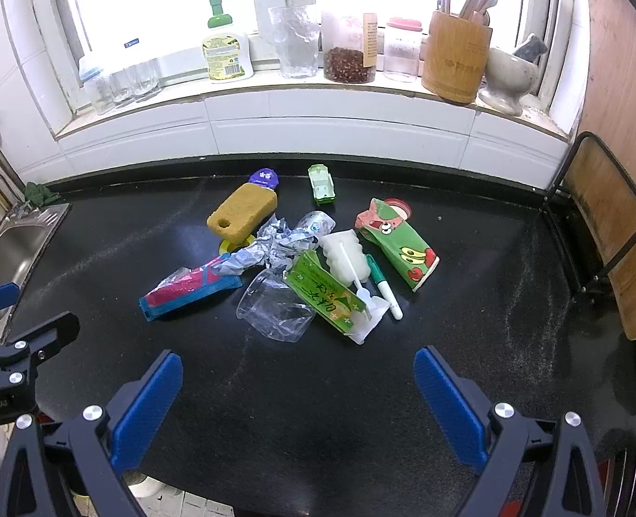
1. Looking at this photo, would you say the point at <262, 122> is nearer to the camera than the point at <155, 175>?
yes
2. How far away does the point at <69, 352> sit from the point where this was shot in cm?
around 30.1 cm
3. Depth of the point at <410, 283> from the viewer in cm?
around 35.8 cm
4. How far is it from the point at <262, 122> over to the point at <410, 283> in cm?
around 34.5 cm
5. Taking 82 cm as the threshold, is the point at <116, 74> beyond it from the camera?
no
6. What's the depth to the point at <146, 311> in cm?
around 33.6 cm
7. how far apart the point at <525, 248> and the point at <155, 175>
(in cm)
around 74.2 cm
